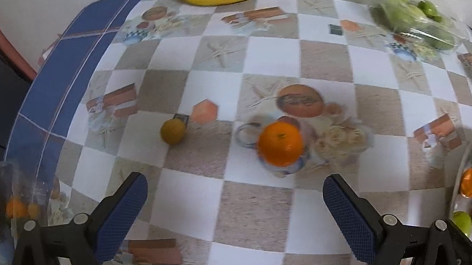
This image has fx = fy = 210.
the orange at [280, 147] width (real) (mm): 41
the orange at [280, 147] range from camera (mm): 171
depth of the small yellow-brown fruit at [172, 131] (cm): 20.3
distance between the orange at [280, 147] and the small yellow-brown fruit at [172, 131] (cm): 10.5
